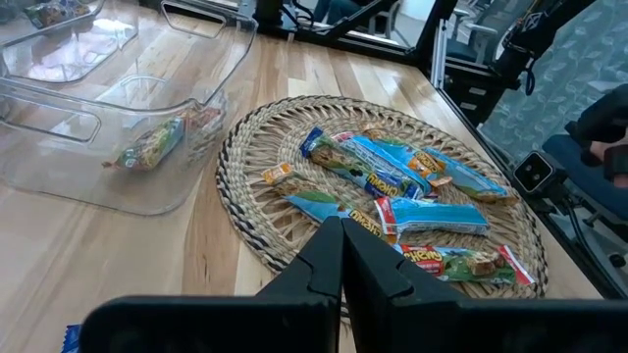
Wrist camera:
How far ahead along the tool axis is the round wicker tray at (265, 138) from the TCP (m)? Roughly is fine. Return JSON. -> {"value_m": 0.24}
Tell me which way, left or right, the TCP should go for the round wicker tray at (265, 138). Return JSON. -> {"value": "left"}
